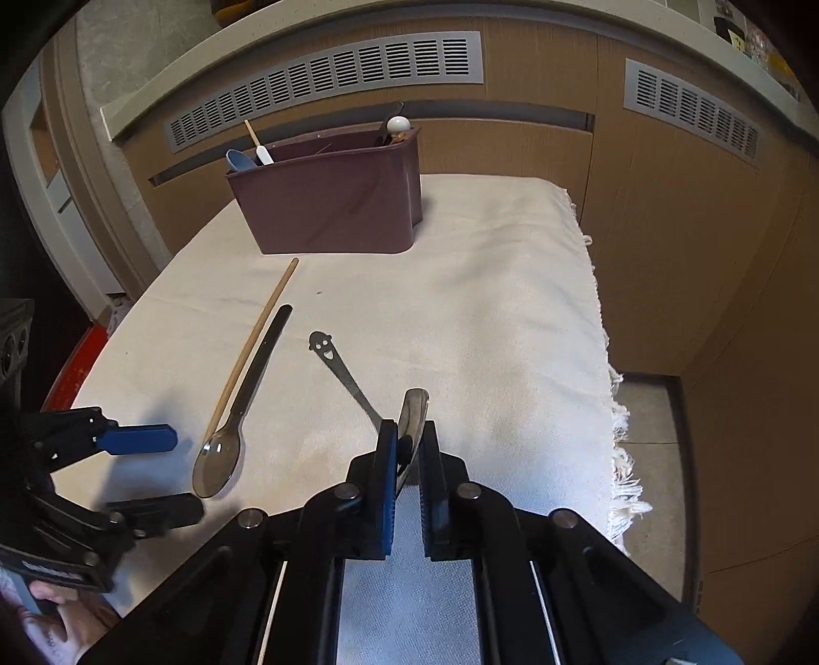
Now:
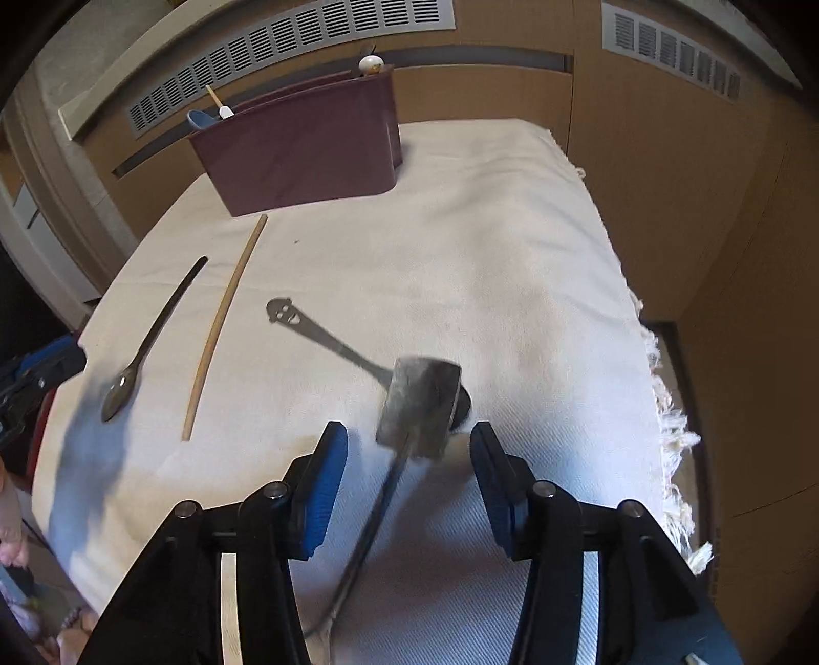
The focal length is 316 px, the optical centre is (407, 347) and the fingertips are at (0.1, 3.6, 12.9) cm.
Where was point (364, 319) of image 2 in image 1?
[369, 378]
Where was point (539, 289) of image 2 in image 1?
[519, 368]
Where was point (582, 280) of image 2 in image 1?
[563, 359]
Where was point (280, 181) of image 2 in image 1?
[309, 228]
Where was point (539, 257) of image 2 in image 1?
[527, 337]
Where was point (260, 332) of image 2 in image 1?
[282, 374]
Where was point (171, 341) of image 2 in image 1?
[198, 369]
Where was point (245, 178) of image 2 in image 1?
[276, 221]
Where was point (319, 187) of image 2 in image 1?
[344, 241]
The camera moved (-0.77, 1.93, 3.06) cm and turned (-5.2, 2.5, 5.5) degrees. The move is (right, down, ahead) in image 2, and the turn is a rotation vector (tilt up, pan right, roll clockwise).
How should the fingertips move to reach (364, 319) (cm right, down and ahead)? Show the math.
Same point in image 1: (369, 378)
Lens distortion: small
Corrected for the turn = (369, 378) rotated by (5.2, -2.5, -5.5) degrees = (357, 354)
Shift in y = 354 − 319 = 35 px
Pixels from centre = 354 − 347 = 7 px
Depth = (focal length × move down − pixels from centre × move ahead) / shift = (316 × 1.93 − 7 × 3.06) / 35 = (609.88 − 21.42) / 35 = 588.46 / 35 = 16.8 cm
Right of the camera = (x − centre x) × depth / focal length = (364 − 407) × 16.8 / 316 = -2.3 cm
Down from the camera = (y − centre y) × depth / focal length = (319 − 347) × 16.8 / 316 = -1.5 cm
From the fingertips = (right, down, depth) − fingertips = (-2.3, -1.5, 16.8) − (0.1, 3.6, 12.9) = (-2.4, -5.1, 3.9) cm
Between the fingers? no
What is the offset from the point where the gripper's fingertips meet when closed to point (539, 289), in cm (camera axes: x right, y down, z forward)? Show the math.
Same point in image 1: (519, 368)
Lens distortion: too large to triangulate
Depth by eye ≈ 15.1 cm
Right of the camera ≈ 6.8 cm
Down from the camera ≈ -3.0 cm
From the fingertips = (right, down, depth) − fingertips = (6.8, -3.0, 15.1) − (0.1, 3.6, 12.9) = (6.7, -6.6, 2.2) cm
Between the fingers? no
